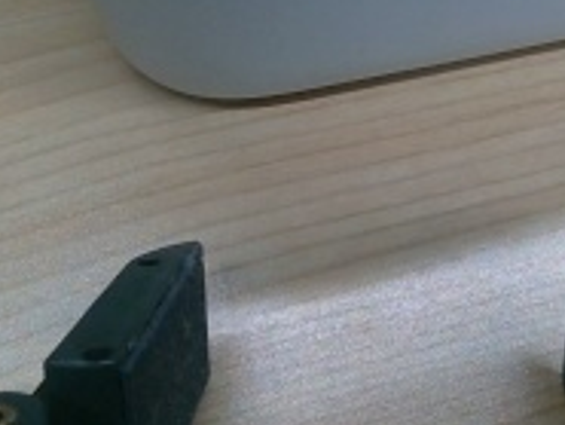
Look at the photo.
Question: I'd like the distance from the camera to the spot at (438, 29). [millimetres] A rough figure will do. Spell it out.
Answer: one hundred thirty millimetres

Question: I'd like the distance from the camera to the spot at (105, 203). [millimetres] A rough figure will do. Spell it out.
Answer: one hundred twenty-eight millimetres

Question: I'd like the distance from the camera to the spot at (258, 215). [millimetres] A rough figure will do. Spell it out.
Answer: one hundred twenty-five millimetres

Question: I'd like the distance from the camera to the spot at (236, 62). [millimetres] A rough figure will do. Spell it out.
Answer: one hundred twenty-nine millimetres

Question: I'd like the distance from the camera to the spot at (53, 90). [millimetres] A rough figure will do. Spell it out.
Answer: one hundred forty-five millimetres

Question: I'd like the distance from the camera to the spot at (132, 255). [millimetres] A rough figure will do. Spell it out.
Answer: one hundred twenty-one millimetres

